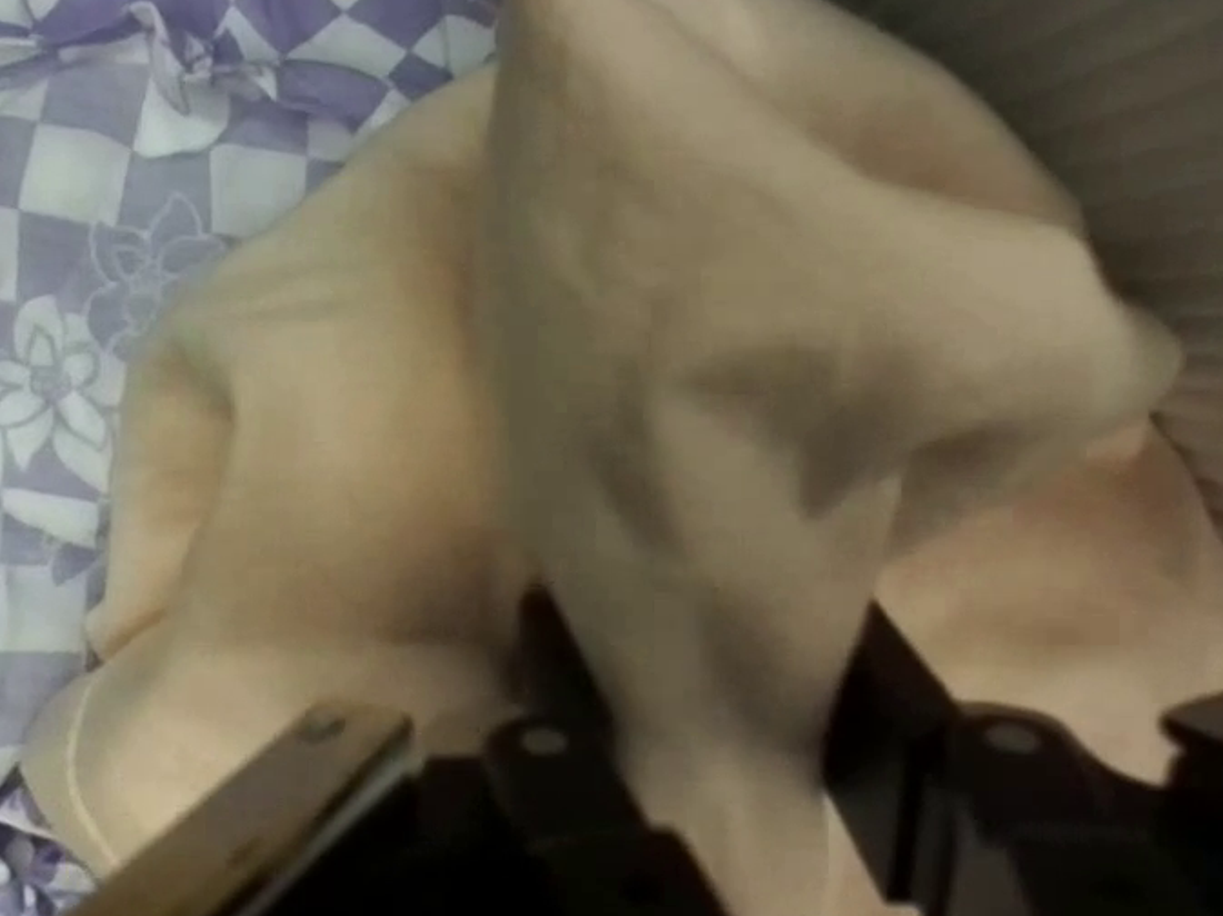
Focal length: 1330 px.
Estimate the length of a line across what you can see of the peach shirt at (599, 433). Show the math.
Actual size ≈ 16.5 cm
Edge pixels: (133, 368), (1213, 519)
Size in the image = √((1213 − 133)² + (519 − 368)²) = 1091 px
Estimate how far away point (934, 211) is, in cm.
13.7
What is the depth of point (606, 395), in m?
0.142
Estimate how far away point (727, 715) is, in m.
0.148
